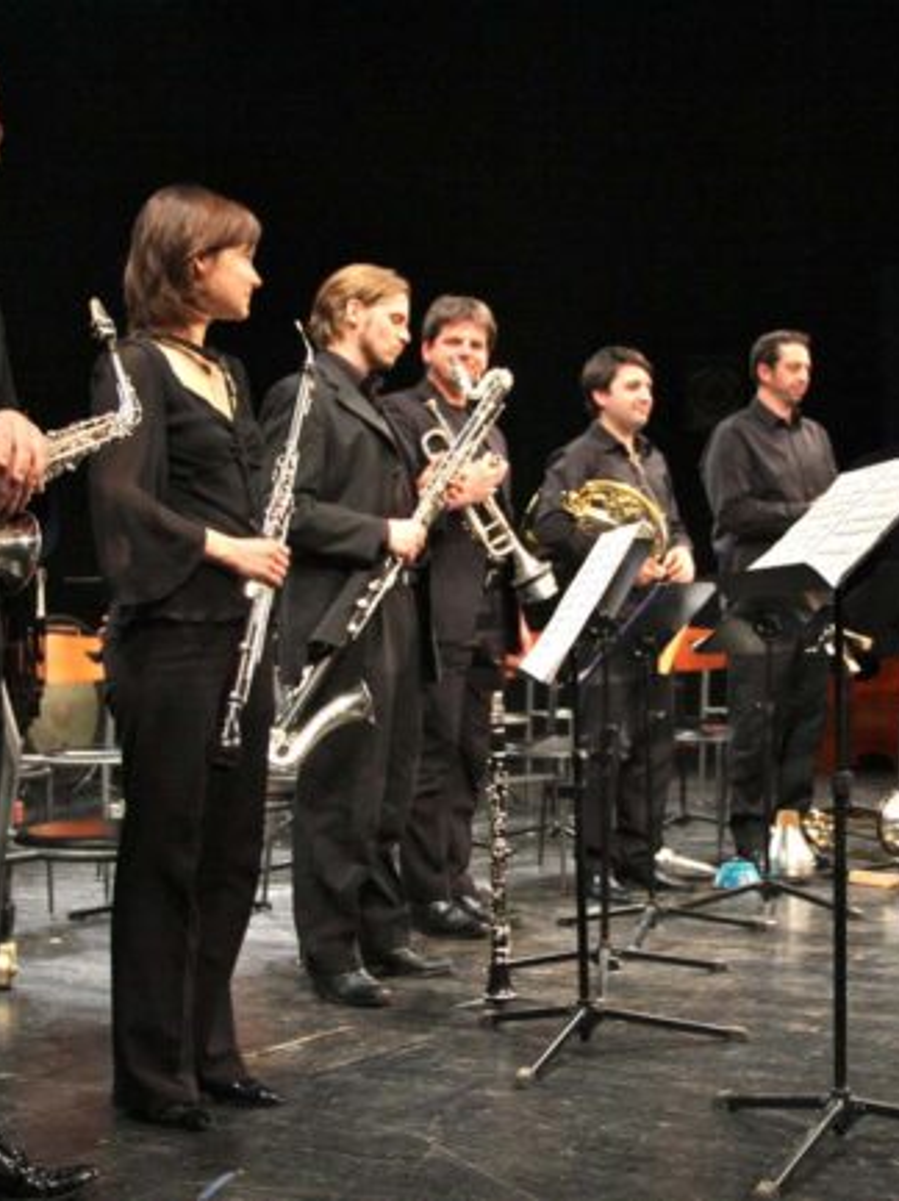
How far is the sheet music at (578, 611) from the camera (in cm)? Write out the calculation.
Endpoints: (639, 525), (539, 682)
True size ~ 40.9 cm
Size in pixels = sqrt((639 - 539)**2 + (682 - 525)**2) = 186 px
Focal length ~ 1890 px
Depth = focal length * true size / size in pixels = 1890 * 40.9 / 186 = 415.6 cm
